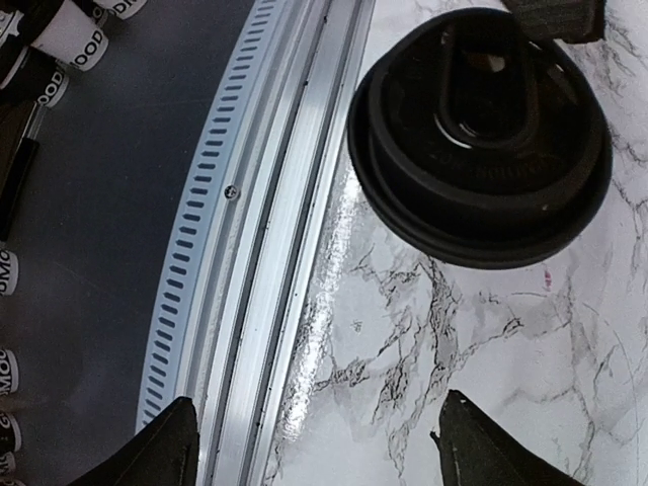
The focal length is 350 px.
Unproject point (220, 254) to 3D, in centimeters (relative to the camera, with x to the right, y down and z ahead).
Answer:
(-7.0, 1.0, 25.0)

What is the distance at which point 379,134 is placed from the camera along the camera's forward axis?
90 millimetres

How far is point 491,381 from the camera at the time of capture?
0.176 meters

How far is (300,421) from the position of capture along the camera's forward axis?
0.677 feet

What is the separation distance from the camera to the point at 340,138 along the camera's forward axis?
237mm

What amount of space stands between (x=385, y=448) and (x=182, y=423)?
0.500 feet

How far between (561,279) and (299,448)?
197mm

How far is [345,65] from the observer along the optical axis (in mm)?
248

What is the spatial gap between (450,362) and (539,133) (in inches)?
5.86

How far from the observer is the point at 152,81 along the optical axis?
0.322 meters

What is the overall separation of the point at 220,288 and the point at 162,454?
0.592ft

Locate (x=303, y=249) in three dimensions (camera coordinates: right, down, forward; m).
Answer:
(-0.008, 0.006, 0.230)

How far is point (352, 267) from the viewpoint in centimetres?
21.6

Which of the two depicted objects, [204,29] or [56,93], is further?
[56,93]

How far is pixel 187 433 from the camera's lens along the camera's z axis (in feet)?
0.278

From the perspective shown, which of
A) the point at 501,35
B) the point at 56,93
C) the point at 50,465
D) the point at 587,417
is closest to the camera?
the point at 501,35

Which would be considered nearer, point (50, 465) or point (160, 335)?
point (160, 335)
